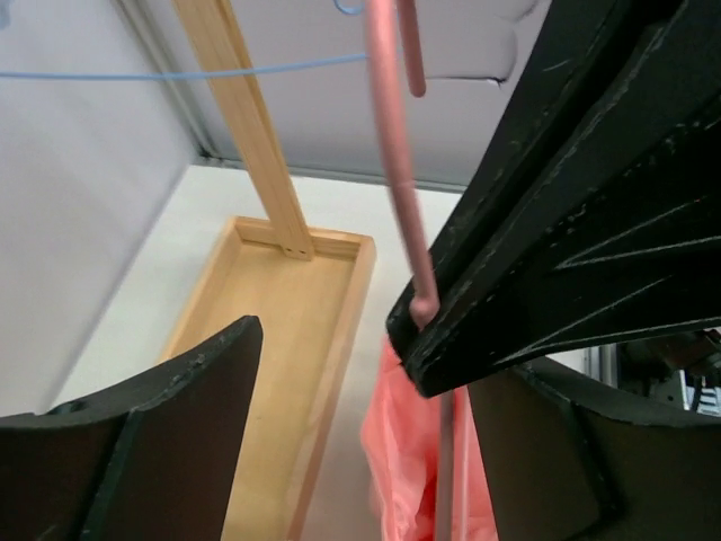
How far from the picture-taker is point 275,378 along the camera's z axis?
59.4cm

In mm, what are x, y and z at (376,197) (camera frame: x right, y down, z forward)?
(26, -115, 751)

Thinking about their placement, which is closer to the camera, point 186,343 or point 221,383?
point 221,383

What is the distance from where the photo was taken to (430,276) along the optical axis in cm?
8.2

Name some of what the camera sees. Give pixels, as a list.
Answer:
- skirt [411,479]

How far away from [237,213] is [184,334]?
0.811 ft

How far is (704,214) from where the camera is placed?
0.073m

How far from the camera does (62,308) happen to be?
614 mm

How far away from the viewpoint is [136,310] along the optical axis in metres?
0.679

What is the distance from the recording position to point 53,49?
554 mm

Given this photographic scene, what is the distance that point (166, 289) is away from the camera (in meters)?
0.696

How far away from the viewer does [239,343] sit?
4.93 inches

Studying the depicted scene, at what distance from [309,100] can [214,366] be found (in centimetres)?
69.5

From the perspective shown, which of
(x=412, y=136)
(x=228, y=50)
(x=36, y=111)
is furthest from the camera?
(x=412, y=136)

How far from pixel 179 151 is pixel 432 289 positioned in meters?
0.843

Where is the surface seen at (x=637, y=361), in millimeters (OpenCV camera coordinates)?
(341, 119, 538)

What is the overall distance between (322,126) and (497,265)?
0.744m

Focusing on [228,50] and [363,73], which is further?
[363,73]
